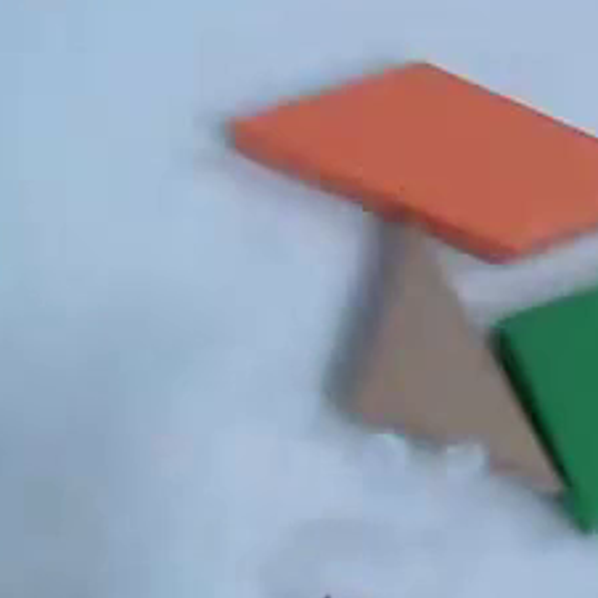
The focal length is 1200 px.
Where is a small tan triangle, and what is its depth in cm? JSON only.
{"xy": [432, 382], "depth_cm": 18.7}
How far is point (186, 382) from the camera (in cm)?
18.7
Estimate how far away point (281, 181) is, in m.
0.199
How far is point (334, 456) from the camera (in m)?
0.187
